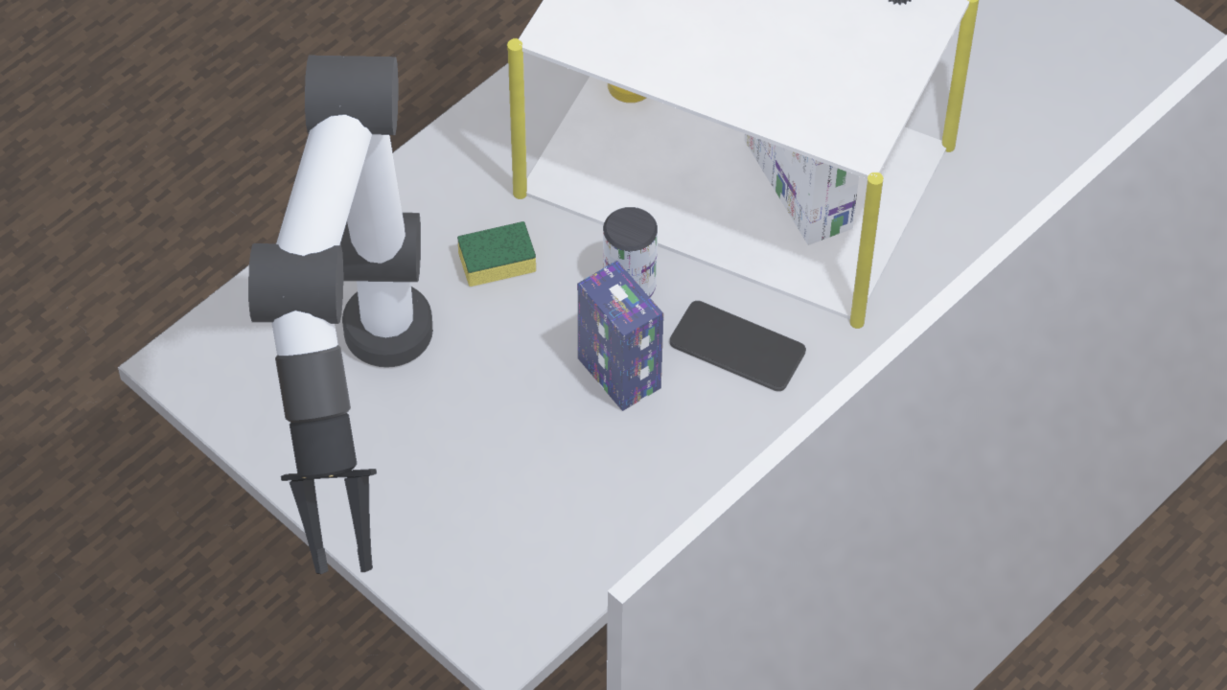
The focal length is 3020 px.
Prompt: What's the actual width across the sponge located at x=497, y=254?
Response: 0.09 m

Prompt: How far is the phone located at x=737, y=345 located from the sponge located at x=497, y=254?
Response: 0.32 m

Prompt: Give me the range from the camera to the phone located at x=737, y=345.
Response: 3.66 m

Prompt: Distance of the box located at x=619, y=334 relative to the can located at x=633, y=244?
Response: 0.16 m

Prompt: Quick question, how long is the phone located at x=737, y=345?
Response: 0.15 m

